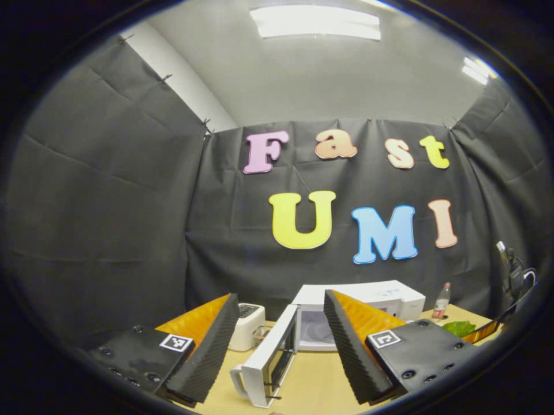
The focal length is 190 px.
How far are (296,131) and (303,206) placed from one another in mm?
641

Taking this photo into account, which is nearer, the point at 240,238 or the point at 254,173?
the point at 240,238

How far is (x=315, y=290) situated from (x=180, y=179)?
101.2cm

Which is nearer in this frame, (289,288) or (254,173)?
(289,288)

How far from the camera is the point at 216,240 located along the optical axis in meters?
0.975

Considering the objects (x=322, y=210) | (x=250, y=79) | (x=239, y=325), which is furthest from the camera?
(x=250, y=79)

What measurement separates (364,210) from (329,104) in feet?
7.128

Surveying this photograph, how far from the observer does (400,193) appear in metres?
0.873

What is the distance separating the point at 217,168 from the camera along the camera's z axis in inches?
46.46

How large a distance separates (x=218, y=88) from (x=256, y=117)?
34.19 inches

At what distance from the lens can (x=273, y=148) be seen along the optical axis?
1167 millimetres

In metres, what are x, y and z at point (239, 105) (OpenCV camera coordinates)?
(-0.580, -1.819, 2.433)

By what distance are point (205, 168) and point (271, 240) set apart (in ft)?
2.390

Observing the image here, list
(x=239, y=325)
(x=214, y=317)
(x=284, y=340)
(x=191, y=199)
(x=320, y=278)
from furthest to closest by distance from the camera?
1. (x=191, y=199)
2. (x=320, y=278)
3. (x=239, y=325)
4. (x=284, y=340)
5. (x=214, y=317)

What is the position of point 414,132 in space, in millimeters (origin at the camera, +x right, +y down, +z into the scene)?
(1036, -654, 997)

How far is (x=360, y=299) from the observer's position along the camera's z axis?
1.580ft

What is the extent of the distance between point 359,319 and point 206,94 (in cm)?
288.9

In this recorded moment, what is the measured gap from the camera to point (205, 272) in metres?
0.926

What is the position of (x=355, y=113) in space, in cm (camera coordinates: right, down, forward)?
(117.7, -160.0, 225.2)

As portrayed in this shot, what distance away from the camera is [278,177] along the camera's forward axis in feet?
3.486

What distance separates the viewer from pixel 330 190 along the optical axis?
96.7 centimetres

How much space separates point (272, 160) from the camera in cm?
112.2

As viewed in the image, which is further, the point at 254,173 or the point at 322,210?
the point at 254,173
